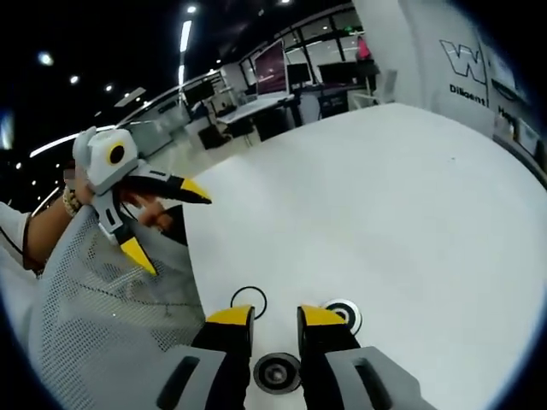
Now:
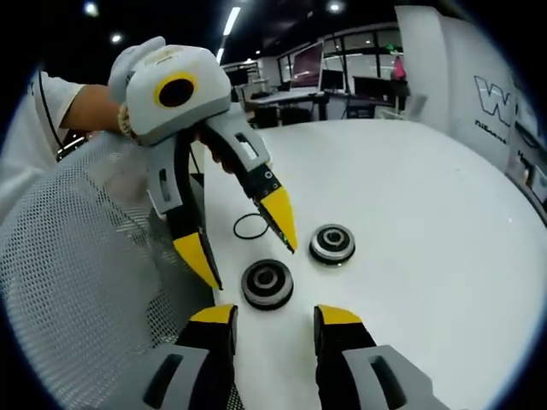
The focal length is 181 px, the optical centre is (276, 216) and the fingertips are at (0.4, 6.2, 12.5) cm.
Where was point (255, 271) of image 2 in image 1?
[265, 366]
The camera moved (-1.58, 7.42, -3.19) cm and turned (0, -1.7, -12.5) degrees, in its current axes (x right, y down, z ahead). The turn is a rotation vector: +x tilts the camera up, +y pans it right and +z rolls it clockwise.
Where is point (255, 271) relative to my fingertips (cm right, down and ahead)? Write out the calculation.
Same point in image 1: (265, 366)
Lens distortion: too large to triangulate
Depth by eye ~ 14.7 cm
Right of the camera = (x - centre x) * depth / focal length = (255 - 276) * 14.7 / 181 = -1.7 cm
Down from the camera = (y - centre y) * depth / focal length = (271 - 216) * 14.7 / 181 = 4.5 cm
Offset = (right, down, depth) - fingertips = (-1.7, 4.5, 14.7) - (0.4, 6.2, 12.5) = (-2.1, -1.7, 2.2) cm
Between the fingers? no
